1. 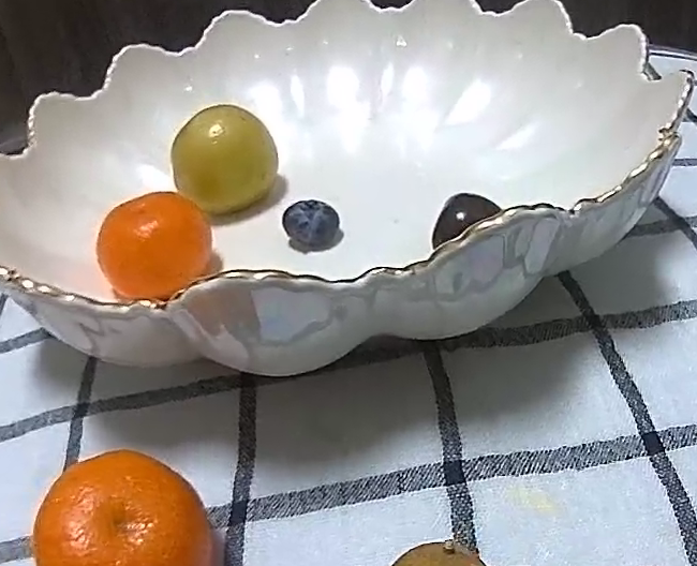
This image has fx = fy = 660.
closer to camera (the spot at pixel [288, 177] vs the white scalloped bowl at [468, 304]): the white scalloped bowl at [468, 304]
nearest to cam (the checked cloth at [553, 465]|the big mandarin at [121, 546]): the big mandarin
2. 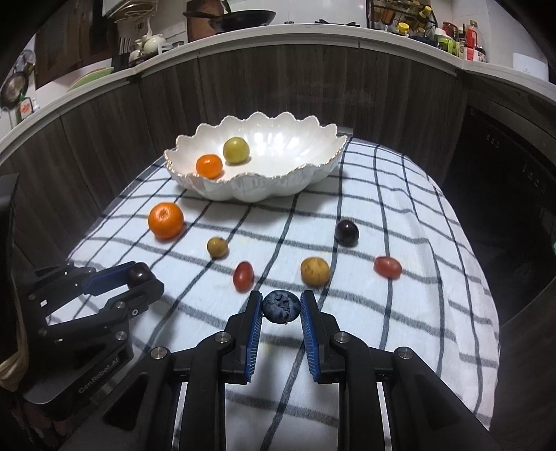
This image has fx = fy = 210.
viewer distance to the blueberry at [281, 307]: 0.108 metres
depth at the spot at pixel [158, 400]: 0.040 metres
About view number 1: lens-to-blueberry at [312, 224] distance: 0.252 metres
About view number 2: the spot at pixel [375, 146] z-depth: 0.415 metres
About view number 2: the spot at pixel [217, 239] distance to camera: 0.213 metres
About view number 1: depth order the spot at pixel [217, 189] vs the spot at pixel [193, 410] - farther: the spot at pixel [217, 189]
